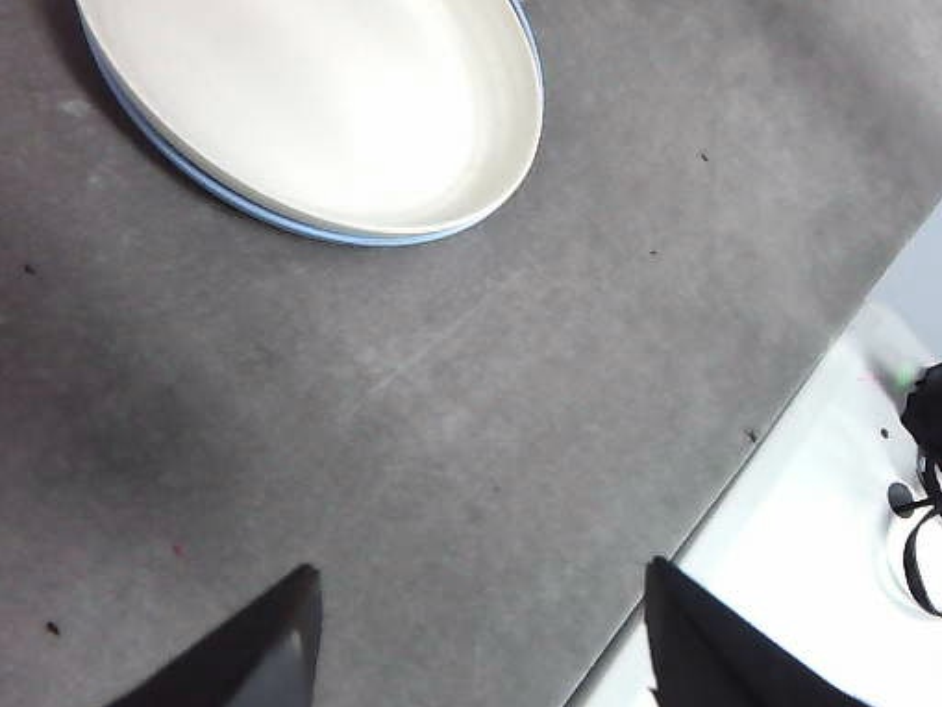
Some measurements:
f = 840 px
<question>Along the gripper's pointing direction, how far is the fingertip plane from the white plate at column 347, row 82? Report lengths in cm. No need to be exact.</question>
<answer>29 cm</answer>
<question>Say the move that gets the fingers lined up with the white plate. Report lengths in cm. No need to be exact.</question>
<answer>left 6 cm / up 7 cm</answer>
